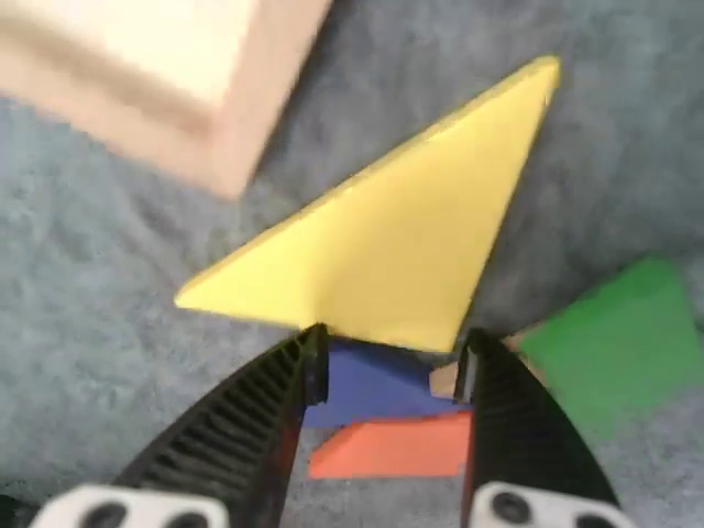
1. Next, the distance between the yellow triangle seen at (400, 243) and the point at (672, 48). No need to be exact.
Approximately 6 cm
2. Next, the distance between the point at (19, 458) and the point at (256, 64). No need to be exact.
Approximately 18 cm
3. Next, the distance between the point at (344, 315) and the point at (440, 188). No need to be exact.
Approximately 4 cm
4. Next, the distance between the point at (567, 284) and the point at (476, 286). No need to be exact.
Approximately 2 cm
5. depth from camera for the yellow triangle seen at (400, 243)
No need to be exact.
Approximately 12 cm
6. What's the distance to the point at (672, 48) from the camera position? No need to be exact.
Approximately 9 cm
